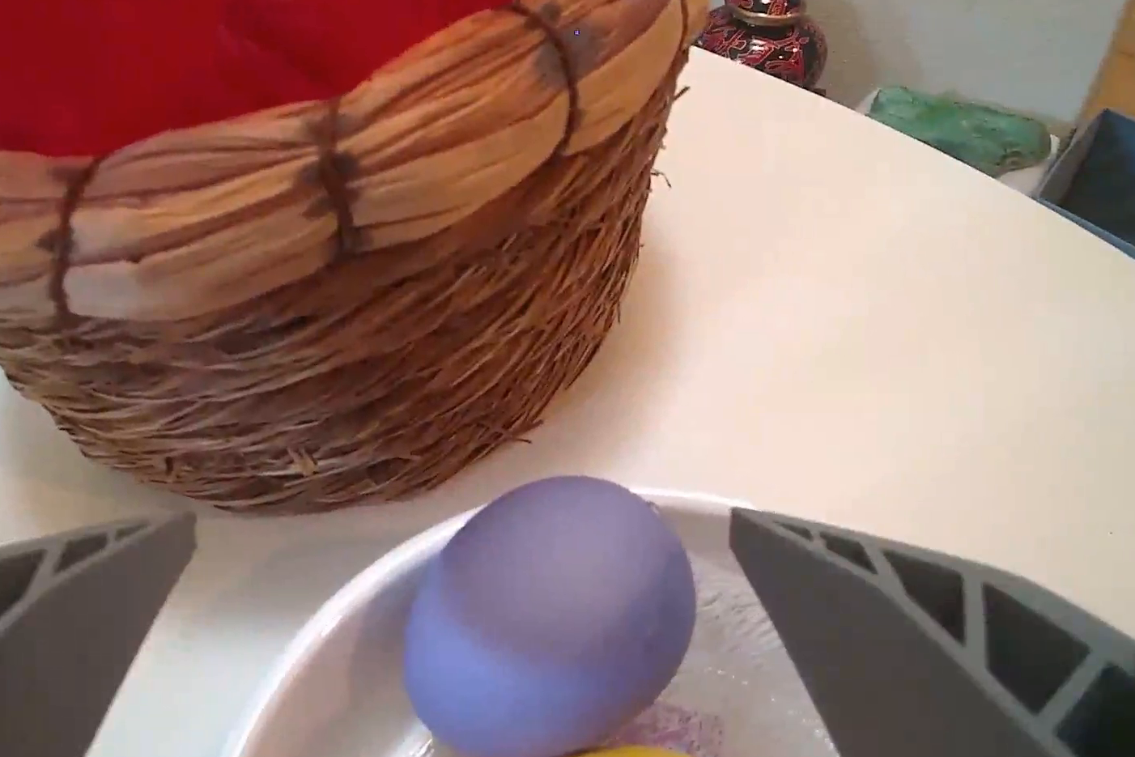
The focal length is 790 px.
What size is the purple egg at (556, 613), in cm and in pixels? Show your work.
Physical size ~ 5.1 cm
Edge pixels: (423, 722), (667, 524)
Apparent size = sqrt((667 - 423)**2 + (722 - 524)**2) = 314 px
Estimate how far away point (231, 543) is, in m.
0.205
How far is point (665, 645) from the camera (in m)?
0.113
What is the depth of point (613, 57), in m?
0.139
